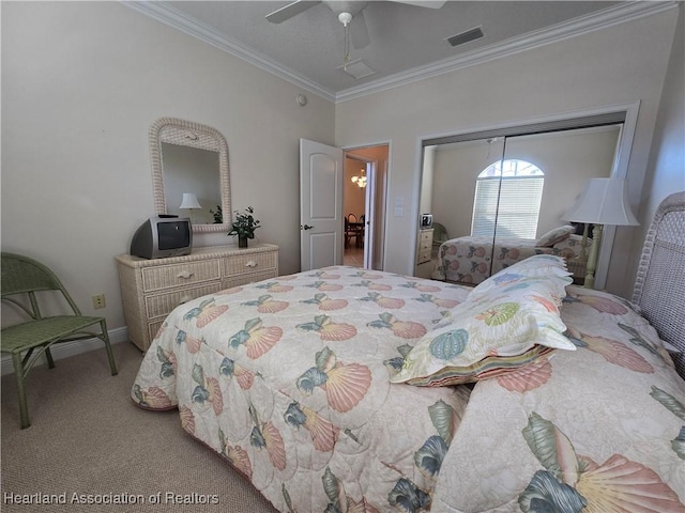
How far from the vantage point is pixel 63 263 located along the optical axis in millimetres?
2033

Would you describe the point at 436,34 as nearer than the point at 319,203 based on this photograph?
Yes

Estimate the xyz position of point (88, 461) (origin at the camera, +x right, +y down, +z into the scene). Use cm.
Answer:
(-116, 93, 127)

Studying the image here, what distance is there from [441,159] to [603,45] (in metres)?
1.50

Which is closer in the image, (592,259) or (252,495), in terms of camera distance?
(252,495)

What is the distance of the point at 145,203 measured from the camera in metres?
2.35

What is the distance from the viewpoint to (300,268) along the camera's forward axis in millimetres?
3758

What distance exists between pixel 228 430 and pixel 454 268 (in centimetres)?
288

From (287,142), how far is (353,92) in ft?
3.76

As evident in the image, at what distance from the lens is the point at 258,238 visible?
3.25 meters

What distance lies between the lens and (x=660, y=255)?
1.18 meters

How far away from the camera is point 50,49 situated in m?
1.86

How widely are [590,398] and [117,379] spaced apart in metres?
2.45

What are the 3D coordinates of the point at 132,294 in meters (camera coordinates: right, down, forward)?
(-1.59, 0.29, 2.11)

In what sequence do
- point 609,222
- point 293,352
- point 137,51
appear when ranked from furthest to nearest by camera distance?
point 137,51
point 609,222
point 293,352

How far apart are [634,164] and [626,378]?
2.51 metres

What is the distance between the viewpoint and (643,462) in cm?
53

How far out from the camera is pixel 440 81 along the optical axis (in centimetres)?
303

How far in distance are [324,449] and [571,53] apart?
3.43 meters

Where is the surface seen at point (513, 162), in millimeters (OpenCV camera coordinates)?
(1737, -953, 2842)

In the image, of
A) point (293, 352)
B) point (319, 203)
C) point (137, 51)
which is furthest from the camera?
point (319, 203)

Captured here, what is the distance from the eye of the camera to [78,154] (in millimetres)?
2014

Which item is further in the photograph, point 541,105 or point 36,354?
point 541,105
